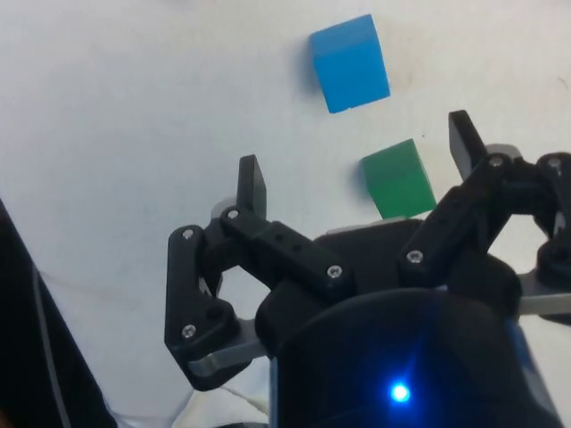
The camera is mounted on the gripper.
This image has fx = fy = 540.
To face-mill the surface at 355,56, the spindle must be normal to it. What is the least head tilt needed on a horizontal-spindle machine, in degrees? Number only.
86

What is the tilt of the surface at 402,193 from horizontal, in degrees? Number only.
22

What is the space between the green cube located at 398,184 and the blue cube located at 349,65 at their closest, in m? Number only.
0.079

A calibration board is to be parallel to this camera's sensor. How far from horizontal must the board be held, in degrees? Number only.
38

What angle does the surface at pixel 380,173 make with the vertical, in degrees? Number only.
7

